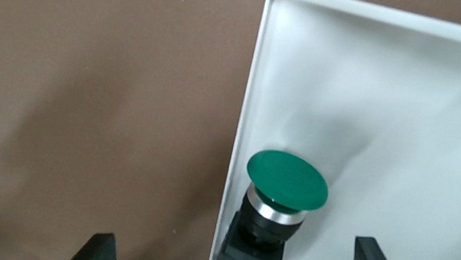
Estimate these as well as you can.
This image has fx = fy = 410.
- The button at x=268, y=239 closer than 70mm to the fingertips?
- yes
